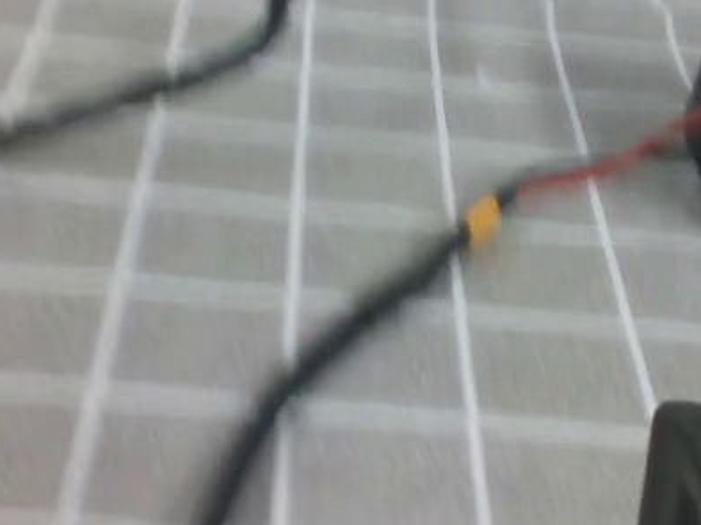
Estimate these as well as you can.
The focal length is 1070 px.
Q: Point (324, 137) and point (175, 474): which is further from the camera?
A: Point (324, 137).
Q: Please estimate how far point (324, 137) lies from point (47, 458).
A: 153mm.
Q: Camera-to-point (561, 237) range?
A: 339mm.
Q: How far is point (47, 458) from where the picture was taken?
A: 259mm.
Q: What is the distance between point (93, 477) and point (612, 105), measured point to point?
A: 236mm.
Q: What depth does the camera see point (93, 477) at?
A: 256mm.
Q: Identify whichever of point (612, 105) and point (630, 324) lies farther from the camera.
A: Point (612, 105).
